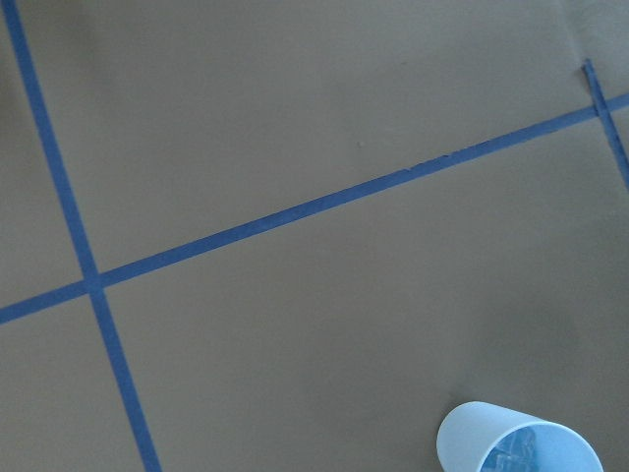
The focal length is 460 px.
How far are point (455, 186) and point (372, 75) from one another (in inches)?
4.06

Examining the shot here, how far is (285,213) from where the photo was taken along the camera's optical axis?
32.5cm

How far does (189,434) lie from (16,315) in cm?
13.9

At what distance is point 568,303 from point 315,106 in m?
0.238

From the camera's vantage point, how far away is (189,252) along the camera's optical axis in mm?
316

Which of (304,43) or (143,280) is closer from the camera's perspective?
(143,280)

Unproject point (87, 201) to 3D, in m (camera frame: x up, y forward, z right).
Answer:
(0.026, 0.312, -0.155)

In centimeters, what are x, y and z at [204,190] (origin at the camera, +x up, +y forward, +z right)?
(3.4, 32.1, -7.7)

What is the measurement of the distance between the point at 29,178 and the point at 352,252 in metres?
0.227

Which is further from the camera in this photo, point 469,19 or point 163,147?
point 469,19

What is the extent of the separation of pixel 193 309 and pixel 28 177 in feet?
0.467

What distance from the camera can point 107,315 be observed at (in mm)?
307

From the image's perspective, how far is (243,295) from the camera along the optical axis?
0.318 meters

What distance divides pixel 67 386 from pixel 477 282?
0.292m

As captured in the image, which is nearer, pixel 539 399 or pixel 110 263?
pixel 110 263

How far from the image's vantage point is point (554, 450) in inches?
10.37

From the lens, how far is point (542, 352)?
336 millimetres

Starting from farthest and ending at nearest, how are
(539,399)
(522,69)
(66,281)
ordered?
(522,69) > (539,399) > (66,281)

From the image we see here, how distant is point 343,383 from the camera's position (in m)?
0.320

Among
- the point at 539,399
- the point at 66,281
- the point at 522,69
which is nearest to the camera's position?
the point at 66,281

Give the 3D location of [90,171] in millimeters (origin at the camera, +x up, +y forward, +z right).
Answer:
(46, 314, -154)

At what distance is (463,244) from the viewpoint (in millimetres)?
337

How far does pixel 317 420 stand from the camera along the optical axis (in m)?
0.316
